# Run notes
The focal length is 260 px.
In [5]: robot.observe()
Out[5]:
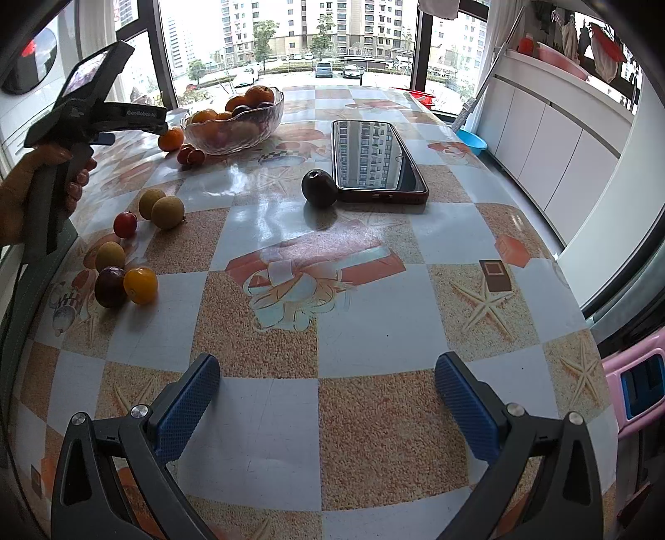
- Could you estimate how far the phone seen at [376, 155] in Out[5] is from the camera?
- 8.1 inches.
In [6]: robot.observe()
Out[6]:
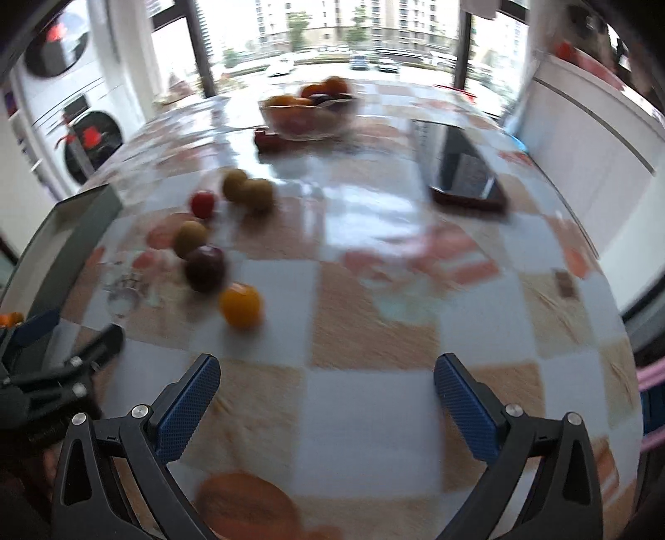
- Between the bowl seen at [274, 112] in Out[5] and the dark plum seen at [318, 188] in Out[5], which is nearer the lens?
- That would be the dark plum.
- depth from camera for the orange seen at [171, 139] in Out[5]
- It's about 9.7 inches away.
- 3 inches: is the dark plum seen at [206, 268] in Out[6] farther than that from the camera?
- yes
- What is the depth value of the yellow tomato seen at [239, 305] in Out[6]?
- The depth is 4.6 inches.
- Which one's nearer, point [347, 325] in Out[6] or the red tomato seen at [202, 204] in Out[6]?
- Point [347, 325] in Out[6] is closer.
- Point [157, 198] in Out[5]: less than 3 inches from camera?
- no
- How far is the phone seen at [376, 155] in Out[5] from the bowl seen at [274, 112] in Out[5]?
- Somewhere around 4.6 inches.
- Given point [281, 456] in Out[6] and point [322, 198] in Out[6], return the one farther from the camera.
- I'd go with point [322, 198] in Out[6].
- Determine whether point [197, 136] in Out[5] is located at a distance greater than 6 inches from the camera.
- yes
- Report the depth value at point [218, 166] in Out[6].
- That's 9.1 inches.
